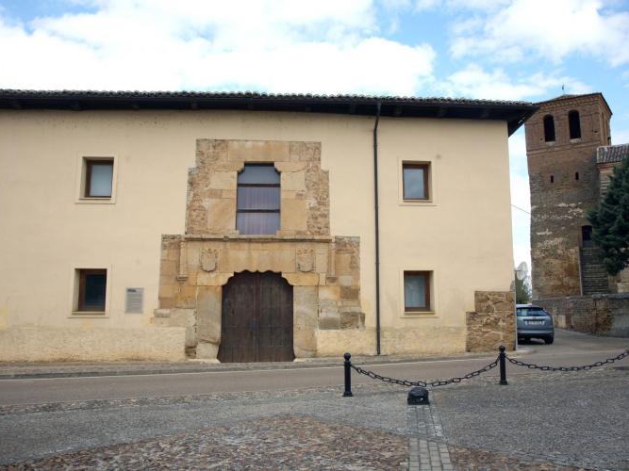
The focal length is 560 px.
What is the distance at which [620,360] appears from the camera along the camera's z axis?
12.1 m

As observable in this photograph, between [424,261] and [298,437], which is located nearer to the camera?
[298,437]

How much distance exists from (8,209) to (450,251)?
37.0 feet

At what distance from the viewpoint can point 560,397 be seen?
7.61m

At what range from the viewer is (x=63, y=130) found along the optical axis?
577 inches

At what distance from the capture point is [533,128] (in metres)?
40.3

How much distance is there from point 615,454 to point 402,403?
124 inches

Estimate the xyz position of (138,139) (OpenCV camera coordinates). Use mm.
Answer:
(-4524, -2461, 14620)

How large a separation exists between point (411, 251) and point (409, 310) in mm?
1552

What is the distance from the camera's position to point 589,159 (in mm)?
37901

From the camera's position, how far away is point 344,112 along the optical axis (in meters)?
14.9

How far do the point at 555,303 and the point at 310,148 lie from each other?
18129 millimetres

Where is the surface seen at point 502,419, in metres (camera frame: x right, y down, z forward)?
(2.13, 2.09, 6.30)

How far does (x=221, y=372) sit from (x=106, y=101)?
7439mm

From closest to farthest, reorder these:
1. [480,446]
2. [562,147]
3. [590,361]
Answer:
[480,446]
[590,361]
[562,147]

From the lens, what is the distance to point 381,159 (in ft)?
48.7

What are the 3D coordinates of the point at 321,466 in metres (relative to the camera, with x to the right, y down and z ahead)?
(0.06, 1.92, 4.66)

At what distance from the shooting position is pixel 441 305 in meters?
14.4

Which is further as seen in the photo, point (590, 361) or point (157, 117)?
point (157, 117)

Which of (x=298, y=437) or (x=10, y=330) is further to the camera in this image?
(x=10, y=330)

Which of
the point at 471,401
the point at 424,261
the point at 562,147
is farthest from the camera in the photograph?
the point at 562,147

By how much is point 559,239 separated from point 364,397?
3327 centimetres

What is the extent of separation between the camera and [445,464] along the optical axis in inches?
181
